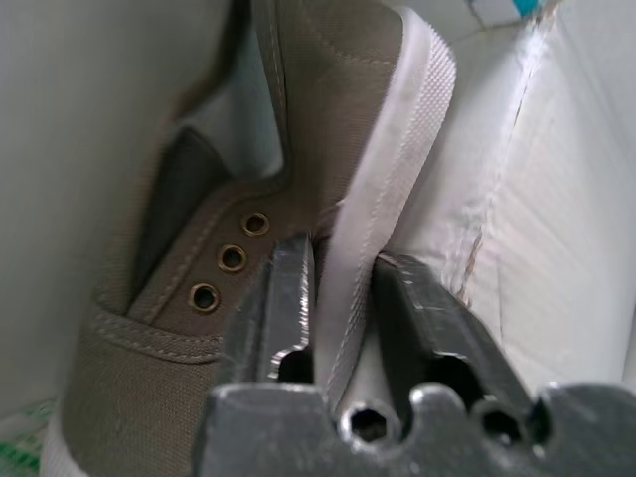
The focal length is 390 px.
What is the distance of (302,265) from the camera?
83 mm

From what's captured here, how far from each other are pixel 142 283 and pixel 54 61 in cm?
7.9

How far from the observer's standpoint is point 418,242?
0.11m

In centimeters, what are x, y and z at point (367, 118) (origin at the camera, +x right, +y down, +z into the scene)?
(1.4, -3.2, 10.6)

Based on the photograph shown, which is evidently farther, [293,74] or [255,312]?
[293,74]

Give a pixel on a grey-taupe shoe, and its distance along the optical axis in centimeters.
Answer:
[329, 89], 10.9 centimeters

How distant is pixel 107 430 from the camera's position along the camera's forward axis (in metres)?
0.09

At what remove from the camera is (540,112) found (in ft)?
0.37

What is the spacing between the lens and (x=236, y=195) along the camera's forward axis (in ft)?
0.38

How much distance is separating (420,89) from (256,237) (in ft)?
0.19

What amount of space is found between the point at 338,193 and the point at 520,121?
0.06 meters

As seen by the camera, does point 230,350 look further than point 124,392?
No

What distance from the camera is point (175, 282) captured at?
0.335 ft

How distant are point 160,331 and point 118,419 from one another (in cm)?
2.2

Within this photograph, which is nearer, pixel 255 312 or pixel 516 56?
pixel 255 312

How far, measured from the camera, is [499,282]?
10.3 cm

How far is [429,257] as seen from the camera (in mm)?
101

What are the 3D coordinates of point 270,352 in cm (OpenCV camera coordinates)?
(-0.7, 1.8, 6.2)
